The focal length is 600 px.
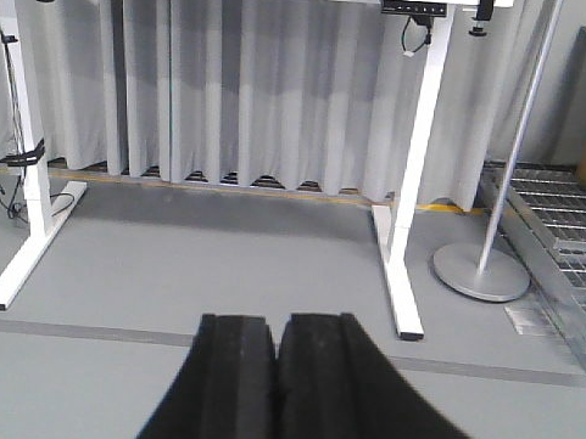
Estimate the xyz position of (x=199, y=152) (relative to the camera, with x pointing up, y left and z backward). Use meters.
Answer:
(0.242, 0.338, -2.151)

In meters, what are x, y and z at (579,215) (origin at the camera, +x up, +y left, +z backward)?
(0.012, -0.862, -1.845)

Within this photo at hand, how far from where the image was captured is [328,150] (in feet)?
6.850

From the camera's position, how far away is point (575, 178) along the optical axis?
204.6cm

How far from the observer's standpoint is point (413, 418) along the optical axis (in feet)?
0.287

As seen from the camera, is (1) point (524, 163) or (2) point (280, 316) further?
(1) point (524, 163)

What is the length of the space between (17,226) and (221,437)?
1949 millimetres

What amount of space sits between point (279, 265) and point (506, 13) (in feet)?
3.470

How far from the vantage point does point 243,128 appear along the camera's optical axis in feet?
6.658

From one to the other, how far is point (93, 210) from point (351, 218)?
2.862ft

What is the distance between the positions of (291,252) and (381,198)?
0.473m

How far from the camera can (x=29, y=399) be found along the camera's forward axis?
1.272 meters

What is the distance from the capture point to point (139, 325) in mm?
1509

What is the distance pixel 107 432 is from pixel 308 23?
1.312 metres

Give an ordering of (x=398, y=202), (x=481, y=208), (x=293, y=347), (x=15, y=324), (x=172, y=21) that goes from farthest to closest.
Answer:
(x=481, y=208)
(x=172, y=21)
(x=398, y=202)
(x=15, y=324)
(x=293, y=347)

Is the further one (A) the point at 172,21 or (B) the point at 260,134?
(B) the point at 260,134

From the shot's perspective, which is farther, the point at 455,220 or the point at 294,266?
the point at 455,220

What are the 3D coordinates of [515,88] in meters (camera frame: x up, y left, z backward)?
(0.462, -0.780, -2.119)

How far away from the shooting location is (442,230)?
2.077 meters

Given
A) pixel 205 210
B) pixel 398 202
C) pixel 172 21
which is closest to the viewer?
pixel 398 202

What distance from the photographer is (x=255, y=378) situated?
0.100 metres

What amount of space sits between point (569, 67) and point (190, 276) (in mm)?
1504

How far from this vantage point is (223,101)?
6.684 feet
